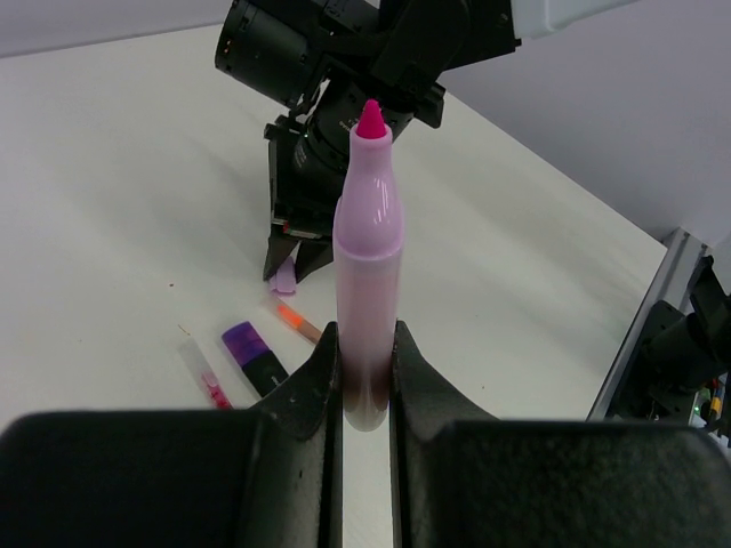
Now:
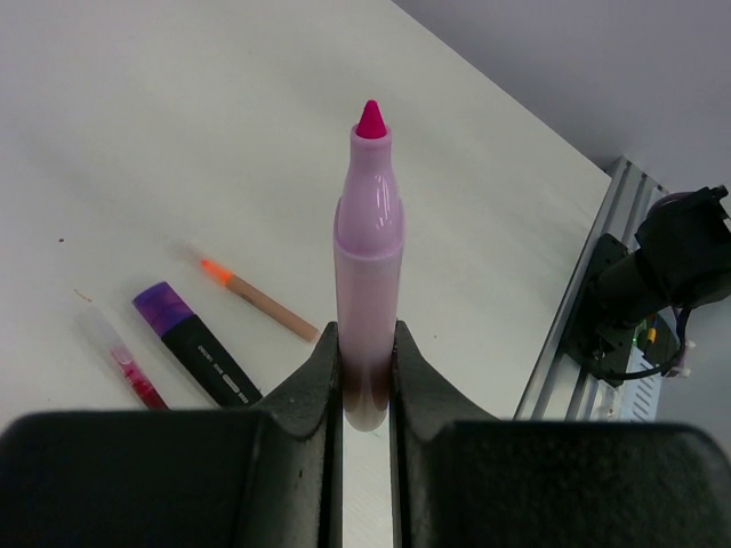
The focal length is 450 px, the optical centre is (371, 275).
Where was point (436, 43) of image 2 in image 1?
[491, 128]
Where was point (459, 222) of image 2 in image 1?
[509, 284]
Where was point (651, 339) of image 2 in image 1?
[715, 409]
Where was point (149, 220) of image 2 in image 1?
[238, 272]
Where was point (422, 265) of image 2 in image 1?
[472, 321]
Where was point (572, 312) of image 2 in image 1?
[625, 373]
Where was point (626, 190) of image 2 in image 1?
[683, 259]
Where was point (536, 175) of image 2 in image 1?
[587, 243]
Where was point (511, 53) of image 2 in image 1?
[561, 134]
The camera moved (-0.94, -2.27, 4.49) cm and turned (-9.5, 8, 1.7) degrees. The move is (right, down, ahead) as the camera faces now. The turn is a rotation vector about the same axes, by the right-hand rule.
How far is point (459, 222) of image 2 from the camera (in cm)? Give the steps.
In image 1: (509, 284)
Lens distortion: small
Corrected for the turn = (509, 284) rotated by (9.5, -8, -1.7) degrees = (443, 207)
Parallax in x = 443 - 459 = -16 px
Pixels from centre = 443 - 371 = 72 px
Depth = (focal length * move right - pixels from centre * move ahead) / parallax = (450 * (-0.94) - 72 * 4.49) / (-16) = (-423 - 323.28) / (-16) = -746.28 / (-16) = 46.6 cm
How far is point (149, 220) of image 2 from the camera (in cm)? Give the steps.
In image 1: (238, 272)
Lens distortion: small
Corrected for the turn = (238, 272) rotated by (9.5, -8, -1.7) degrees = (162, 200)
Parallax in y = 200 - 220 = -20 px
Pixels from centre = 200 - 275 = -75 px
Depth = (focal length * move down - pixels from centre * move ahead) / parallax = (450 * (-2.27) - (-75) * 4.49) / (-20) = (-1021.5 - (-336.75)) / (-20) = -684.75 / (-20) = 34.2 cm
